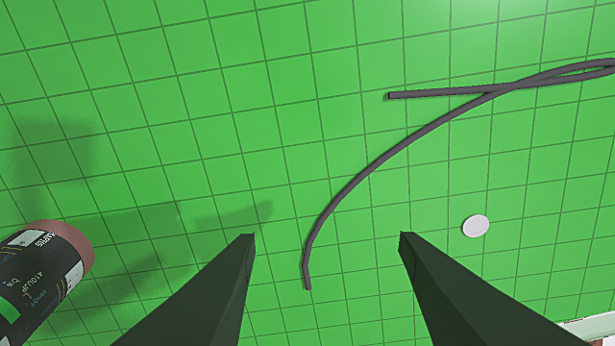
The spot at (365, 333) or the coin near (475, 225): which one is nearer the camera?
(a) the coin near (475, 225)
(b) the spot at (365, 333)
a

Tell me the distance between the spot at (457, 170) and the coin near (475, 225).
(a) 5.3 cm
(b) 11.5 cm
a

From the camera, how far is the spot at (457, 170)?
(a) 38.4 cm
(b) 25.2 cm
b

